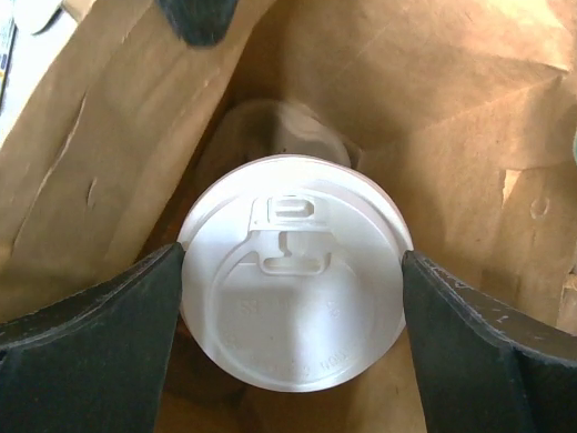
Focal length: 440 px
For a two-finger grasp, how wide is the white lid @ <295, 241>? 2.8 inches
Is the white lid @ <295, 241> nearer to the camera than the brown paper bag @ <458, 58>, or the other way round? the white lid
